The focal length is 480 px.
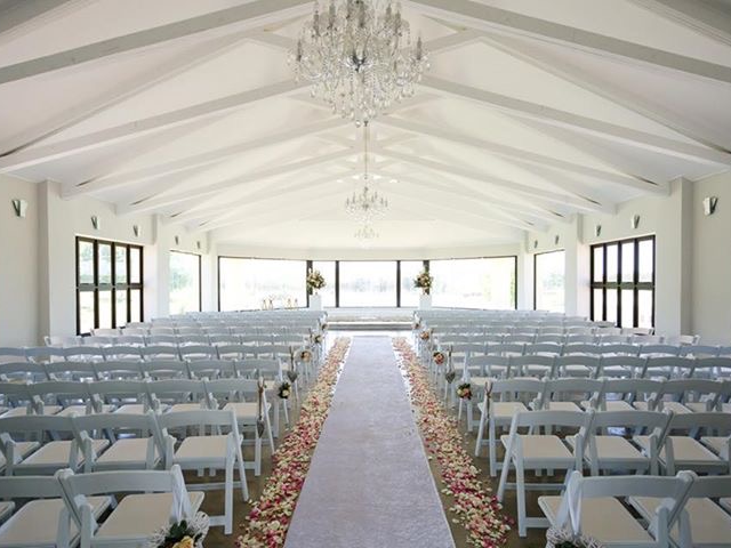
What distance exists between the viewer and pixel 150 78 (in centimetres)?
585

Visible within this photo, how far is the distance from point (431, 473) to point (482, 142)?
6.11 metres

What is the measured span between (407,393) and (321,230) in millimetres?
11845

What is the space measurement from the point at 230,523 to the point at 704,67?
539 cm

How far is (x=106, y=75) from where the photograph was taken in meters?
5.63

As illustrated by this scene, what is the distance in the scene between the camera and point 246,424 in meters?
3.86

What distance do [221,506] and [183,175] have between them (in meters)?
8.35

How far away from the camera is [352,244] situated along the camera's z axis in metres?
18.7

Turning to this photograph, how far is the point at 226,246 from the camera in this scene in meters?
17.3

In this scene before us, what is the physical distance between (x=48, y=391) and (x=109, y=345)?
112 inches

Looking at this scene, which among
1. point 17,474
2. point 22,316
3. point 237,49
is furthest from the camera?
point 22,316

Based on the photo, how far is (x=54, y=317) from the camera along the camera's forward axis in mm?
8112

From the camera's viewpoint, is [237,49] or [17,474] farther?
[237,49]

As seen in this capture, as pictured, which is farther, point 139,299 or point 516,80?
point 139,299

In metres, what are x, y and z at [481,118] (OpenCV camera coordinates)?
(2.05, -2.76, 8.45)

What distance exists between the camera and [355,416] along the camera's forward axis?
549 cm

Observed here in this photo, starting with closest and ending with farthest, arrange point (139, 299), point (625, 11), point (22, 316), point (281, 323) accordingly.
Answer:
point (625, 11) < point (22, 316) < point (281, 323) < point (139, 299)

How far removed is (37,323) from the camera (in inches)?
312

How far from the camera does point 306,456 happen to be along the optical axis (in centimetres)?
428

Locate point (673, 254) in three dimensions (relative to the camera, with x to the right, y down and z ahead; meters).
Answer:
(5.31, -0.34, 8.25)

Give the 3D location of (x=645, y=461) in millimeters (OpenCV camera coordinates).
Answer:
(1735, 1163, 2957)

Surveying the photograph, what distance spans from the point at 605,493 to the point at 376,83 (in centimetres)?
396

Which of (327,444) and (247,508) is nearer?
(247,508)
